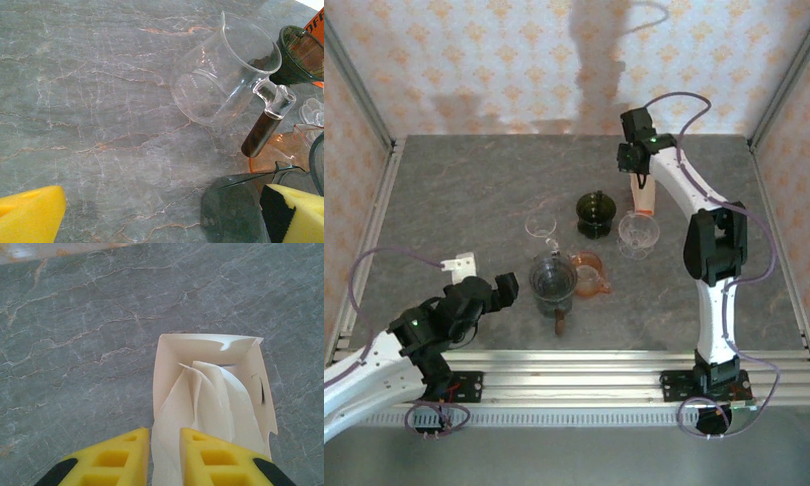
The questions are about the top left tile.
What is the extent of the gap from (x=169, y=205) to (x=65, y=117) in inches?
5.97

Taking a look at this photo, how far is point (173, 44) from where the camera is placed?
1.070 feet

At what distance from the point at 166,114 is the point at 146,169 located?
0.261 ft

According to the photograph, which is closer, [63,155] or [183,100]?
[63,155]

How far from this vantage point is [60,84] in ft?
0.768

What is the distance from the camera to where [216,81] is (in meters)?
0.232

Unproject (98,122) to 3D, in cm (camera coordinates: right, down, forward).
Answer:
(-7.0, 0.1, 23.1)

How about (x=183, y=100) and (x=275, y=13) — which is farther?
(x=275, y=13)

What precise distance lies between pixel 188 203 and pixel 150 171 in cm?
5.8

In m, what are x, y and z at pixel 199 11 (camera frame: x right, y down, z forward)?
(0.080, -0.219, 0.391)

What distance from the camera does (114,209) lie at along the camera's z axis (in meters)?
0.200

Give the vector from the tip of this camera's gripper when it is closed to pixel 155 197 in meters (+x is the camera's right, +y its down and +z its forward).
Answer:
(-0.005, 0.049, 0.125)

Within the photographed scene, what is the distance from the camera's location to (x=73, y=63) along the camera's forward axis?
0.250 meters

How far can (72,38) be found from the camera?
0.869 ft

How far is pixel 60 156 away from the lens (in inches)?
7.99

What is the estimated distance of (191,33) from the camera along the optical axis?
0.353 meters

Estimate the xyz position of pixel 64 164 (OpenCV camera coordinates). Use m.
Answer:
(-0.097, 0.043, 0.201)

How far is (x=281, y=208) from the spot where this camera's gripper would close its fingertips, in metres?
0.050

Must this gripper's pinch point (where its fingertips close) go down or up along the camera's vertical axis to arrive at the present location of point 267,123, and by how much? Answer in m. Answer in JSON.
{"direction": "up", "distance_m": 0.033}

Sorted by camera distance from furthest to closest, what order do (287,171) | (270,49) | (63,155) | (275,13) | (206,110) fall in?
(275,13), (206,110), (270,49), (63,155), (287,171)

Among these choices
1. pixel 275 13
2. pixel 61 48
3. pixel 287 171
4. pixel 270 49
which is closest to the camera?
pixel 287 171

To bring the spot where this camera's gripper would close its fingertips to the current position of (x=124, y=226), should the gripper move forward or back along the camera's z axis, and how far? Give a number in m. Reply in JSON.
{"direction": "forward", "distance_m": 0.104}

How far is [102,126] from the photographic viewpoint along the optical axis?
23.0cm

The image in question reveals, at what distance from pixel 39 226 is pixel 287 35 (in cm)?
39.1

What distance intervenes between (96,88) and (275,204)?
0.222 meters

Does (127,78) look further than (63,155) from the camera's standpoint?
Yes

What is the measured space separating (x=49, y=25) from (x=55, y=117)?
135 millimetres
